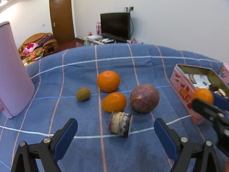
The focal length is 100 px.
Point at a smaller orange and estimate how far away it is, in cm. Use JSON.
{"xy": [114, 102], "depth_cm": 15.8}
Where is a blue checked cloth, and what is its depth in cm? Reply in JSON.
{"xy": [118, 151], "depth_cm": 12.2}
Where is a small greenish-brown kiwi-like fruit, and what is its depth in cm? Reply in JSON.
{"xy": [83, 94], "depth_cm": 18.2}
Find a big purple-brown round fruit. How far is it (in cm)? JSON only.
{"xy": [144, 97], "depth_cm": 14.3}
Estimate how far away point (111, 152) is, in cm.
11.9
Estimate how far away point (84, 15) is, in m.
2.324
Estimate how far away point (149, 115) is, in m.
0.166
